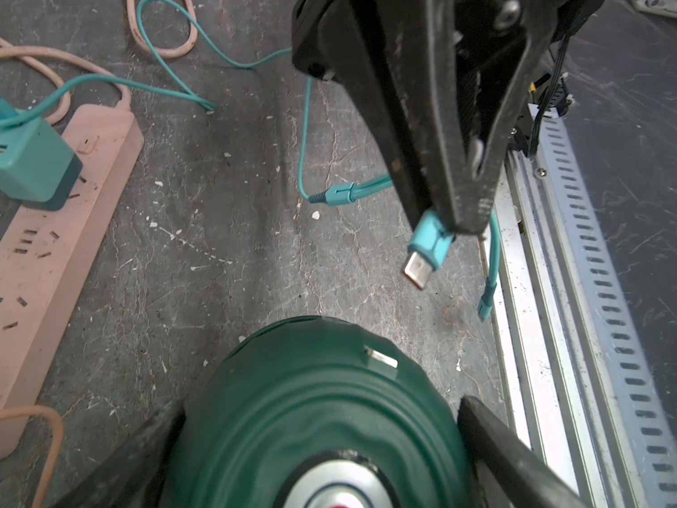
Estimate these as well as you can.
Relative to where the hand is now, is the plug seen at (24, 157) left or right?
Left
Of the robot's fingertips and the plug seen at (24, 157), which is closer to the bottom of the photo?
The robot's fingertips
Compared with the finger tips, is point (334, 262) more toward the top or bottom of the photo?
Top
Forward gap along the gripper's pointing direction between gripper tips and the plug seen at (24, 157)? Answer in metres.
0.113m
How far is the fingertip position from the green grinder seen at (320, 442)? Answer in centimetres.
3.1cm
